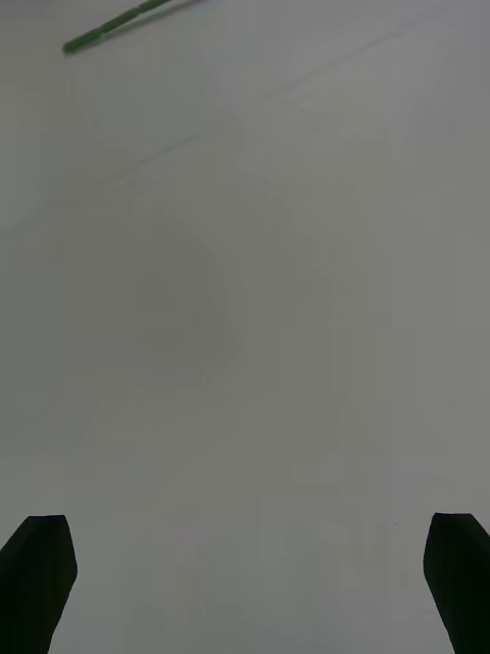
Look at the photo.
the surface at (270, 386) observed depth - 9.7 in
the surface at (191, 522) distance from lens - 9.9 in
the surface at (402, 121) depth (from camera) - 9.5 in
depth at the surface at (138, 11) - 11.2 in
range the surface at (65, 472) to the surface at (402, 121) - 12.4 in
spatial distance the surface at (215, 182) to the surface at (191, 522) - 8.6 in
the surface at (65, 472) depth estimate - 10.7 in
